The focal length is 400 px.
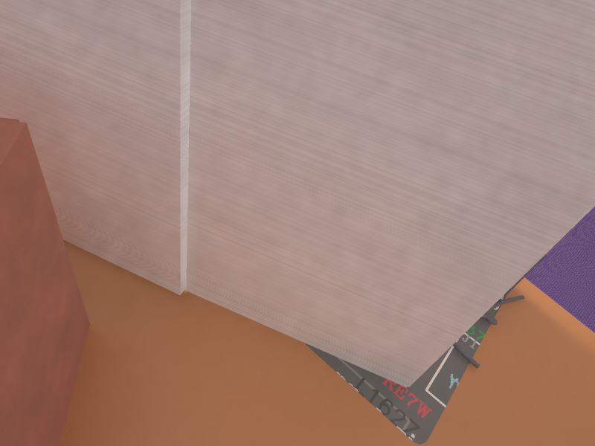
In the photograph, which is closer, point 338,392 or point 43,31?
point 43,31

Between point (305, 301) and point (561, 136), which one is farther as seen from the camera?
point (305, 301)

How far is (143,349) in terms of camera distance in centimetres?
46.8

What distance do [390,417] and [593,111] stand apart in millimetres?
386

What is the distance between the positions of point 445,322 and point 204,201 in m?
0.275

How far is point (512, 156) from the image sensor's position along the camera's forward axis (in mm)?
274

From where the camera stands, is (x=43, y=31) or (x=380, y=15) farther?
(x=43, y=31)

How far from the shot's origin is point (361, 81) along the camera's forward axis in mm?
276

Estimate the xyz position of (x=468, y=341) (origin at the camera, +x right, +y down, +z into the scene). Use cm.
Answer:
(24.6, 17.1, 57.2)

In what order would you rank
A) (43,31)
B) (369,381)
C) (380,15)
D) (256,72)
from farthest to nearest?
(369,381), (43,31), (256,72), (380,15)

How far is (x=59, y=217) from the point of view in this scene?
1.676 ft

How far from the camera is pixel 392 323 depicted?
0.432 metres

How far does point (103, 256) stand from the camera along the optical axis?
1.750 feet

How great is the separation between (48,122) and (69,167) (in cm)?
5.4

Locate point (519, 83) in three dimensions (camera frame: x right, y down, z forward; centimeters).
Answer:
(13.7, -8.6, 24.4)

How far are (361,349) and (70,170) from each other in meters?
0.394

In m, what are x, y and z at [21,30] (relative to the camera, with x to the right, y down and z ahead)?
(-0.236, -0.164, 0.339)

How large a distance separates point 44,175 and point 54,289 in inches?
7.06

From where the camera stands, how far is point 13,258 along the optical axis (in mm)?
270

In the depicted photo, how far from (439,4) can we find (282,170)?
6.77 inches

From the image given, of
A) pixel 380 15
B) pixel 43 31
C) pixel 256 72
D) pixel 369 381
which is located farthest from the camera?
pixel 369 381

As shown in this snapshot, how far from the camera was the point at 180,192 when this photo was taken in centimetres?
39.5

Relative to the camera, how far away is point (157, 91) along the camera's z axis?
0.326 meters
